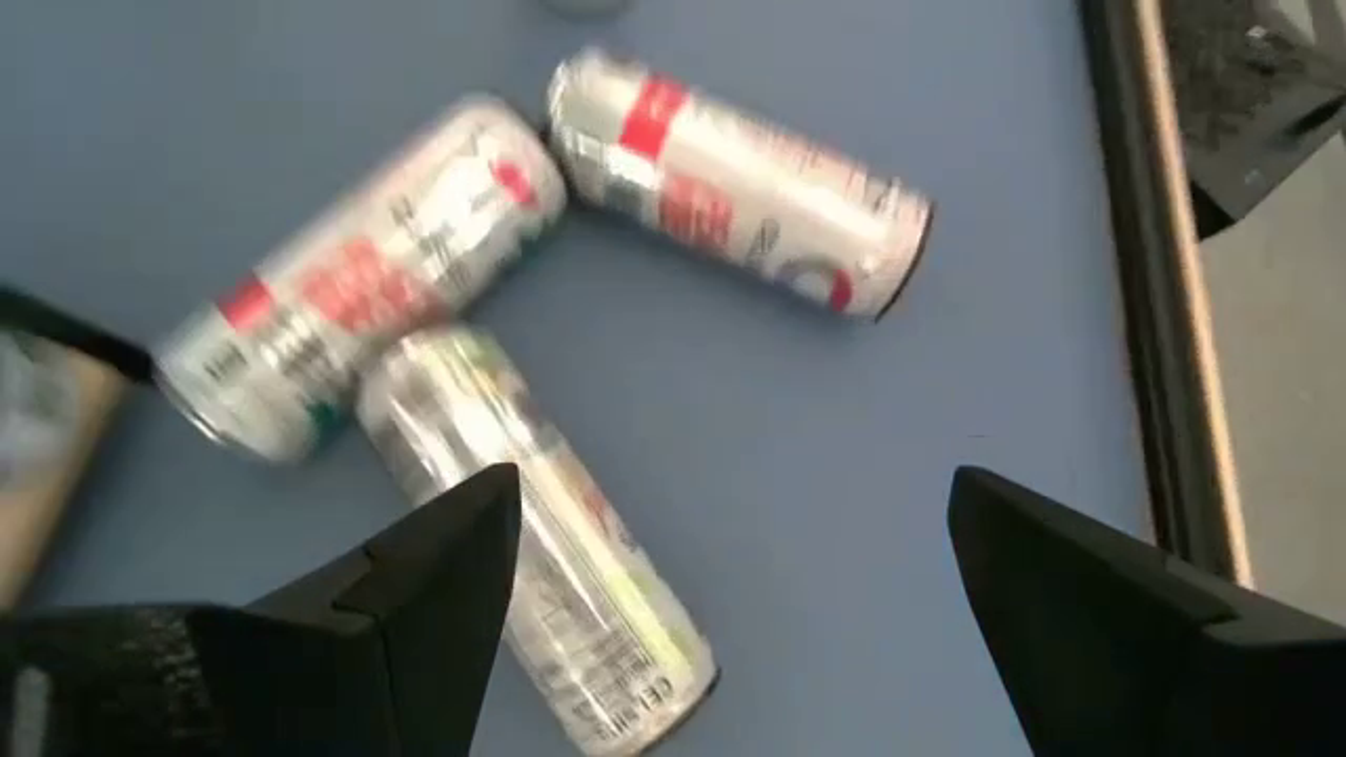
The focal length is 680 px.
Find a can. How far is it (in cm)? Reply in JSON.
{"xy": [390, 263], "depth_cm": 23.5}
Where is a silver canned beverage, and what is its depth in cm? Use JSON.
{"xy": [669, 158], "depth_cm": 25.6}
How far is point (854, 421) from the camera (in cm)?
29.6
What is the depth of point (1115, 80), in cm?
34.2
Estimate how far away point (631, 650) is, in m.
0.21
